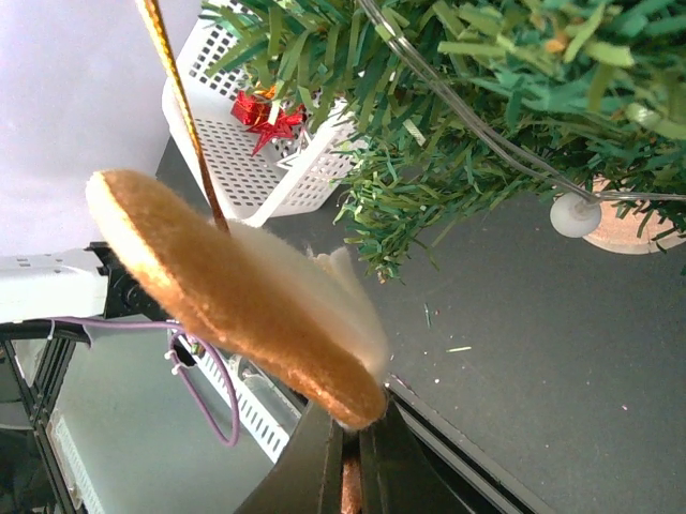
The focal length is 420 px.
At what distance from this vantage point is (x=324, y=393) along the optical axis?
66 millimetres

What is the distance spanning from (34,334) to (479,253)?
2.478ft

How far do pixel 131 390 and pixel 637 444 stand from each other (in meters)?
0.659

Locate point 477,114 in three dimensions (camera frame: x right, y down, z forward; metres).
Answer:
(0.032, -0.033, 0.096)

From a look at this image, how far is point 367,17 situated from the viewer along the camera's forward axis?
0.088 meters

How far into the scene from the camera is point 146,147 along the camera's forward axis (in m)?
0.704

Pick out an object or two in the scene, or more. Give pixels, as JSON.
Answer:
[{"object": "ornament", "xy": [247, 295]}]

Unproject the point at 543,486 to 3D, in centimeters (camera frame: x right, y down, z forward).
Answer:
(15.3, 17.0, 30.9)

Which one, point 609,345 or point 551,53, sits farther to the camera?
point 609,345

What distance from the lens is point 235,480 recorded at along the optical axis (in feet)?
1.639

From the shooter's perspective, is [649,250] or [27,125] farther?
[27,125]

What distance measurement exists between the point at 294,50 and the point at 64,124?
0.685 m

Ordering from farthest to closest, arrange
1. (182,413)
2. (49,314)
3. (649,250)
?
1. (182,413)
2. (49,314)
3. (649,250)

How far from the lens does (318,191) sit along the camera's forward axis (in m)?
0.428

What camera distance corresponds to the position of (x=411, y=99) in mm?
98

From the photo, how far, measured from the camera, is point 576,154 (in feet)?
0.495

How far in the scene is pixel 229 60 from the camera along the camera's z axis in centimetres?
7.9

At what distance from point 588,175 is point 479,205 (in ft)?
0.130
